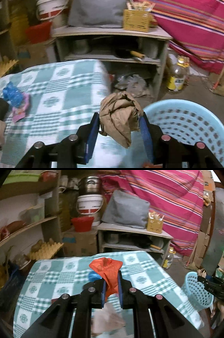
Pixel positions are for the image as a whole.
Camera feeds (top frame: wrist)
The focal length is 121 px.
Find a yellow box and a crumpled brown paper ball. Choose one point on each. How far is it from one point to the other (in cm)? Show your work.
Yellow box: at (136, 19), depth ≈ 63.3 cm
Crumpled brown paper ball: at (119, 113), depth ≈ 10.7 cm
Offset in the image plane ≈ 41.3 cm
Depth offset = 63.3 - 10.7 = 52.6 cm
Distance = sqrt(offset in the image plane^2 + depth offset^2) = sqrt(41.3^2 + 52.6^2) = 66.9 cm
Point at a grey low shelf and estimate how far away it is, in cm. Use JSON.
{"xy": [111, 33], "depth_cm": 65.7}
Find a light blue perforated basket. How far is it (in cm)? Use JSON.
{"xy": [193, 121], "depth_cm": 27.3}
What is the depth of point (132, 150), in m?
0.181
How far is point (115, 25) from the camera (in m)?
0.715
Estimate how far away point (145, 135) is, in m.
0.089
